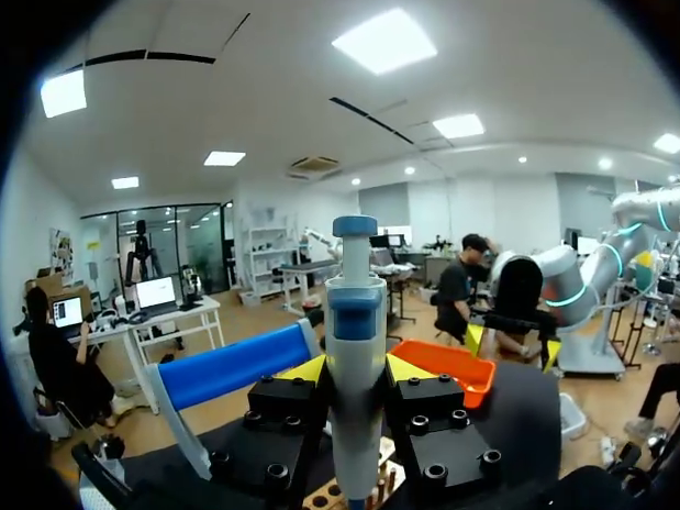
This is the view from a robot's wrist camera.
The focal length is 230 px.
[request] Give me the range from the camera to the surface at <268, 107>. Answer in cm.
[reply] That's 204.1 centimetres.
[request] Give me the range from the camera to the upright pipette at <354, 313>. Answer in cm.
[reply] That's 7.7 centimetres.
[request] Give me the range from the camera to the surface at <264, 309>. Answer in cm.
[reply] That's 388.6 centimetres.
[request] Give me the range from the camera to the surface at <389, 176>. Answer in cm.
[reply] That's 512.0 centimetres.
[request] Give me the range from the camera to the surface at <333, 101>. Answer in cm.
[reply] That's 204.4 centimetres.
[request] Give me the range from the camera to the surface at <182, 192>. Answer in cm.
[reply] That's 456.1 centimetres.
